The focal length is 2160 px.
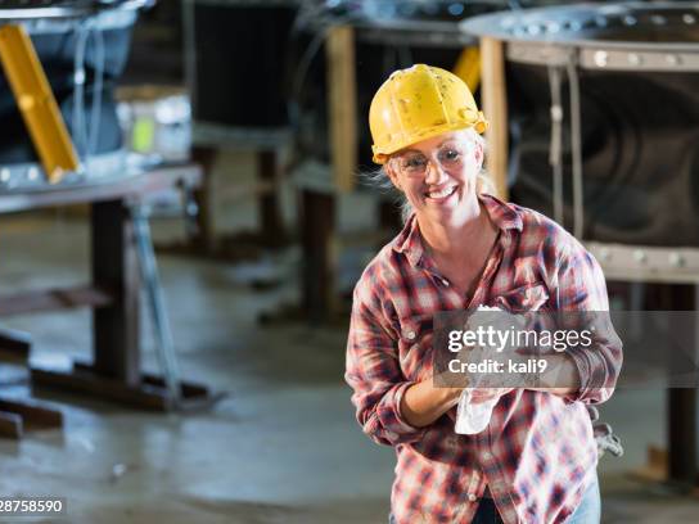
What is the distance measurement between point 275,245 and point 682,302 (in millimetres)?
5409

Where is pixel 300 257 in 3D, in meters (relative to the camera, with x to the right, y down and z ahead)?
(-0.27, -0.02, 11.77)

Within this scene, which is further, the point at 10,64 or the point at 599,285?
the point at 10,64

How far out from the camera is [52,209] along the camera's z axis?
1344 cm

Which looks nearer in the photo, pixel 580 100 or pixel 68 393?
pixel 580 100

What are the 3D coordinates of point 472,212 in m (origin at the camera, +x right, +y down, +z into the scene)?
(0.20, -0.08, 3.47)

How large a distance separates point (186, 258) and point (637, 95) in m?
5.77

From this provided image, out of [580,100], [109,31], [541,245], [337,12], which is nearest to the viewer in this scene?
[541,245]

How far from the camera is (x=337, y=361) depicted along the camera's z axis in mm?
9333

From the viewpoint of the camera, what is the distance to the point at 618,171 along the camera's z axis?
658 centimetres

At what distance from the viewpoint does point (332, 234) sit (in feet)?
32.4

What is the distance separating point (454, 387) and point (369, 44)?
19.8 feet

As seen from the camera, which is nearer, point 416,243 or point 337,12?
point 416,243

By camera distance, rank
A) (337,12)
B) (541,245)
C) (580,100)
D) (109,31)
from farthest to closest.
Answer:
(337,12) > (109,31) > (580,100) > (541,245)

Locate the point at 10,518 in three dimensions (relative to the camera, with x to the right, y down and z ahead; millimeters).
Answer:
(-1037, 785, 6613)

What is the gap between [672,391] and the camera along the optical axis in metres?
7.11

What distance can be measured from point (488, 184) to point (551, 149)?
3018 millimetres

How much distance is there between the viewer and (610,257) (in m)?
6.67

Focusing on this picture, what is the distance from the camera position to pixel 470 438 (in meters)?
3.47

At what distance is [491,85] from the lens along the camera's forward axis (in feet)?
22.3

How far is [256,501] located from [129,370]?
167cm

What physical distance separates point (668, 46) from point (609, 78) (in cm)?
23

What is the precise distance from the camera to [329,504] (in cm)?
692
